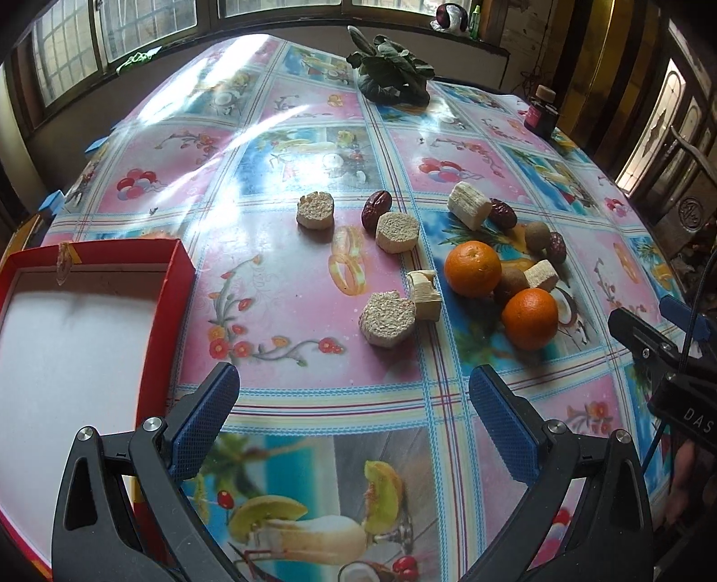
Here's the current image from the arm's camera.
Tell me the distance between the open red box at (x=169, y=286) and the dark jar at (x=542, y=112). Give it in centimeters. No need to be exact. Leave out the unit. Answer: 54
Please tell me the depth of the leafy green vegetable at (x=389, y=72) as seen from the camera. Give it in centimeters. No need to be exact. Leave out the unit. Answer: 31
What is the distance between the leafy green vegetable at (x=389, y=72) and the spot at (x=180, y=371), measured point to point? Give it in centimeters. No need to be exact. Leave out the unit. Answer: 42
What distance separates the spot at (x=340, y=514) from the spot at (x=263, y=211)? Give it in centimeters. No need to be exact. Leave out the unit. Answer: 19
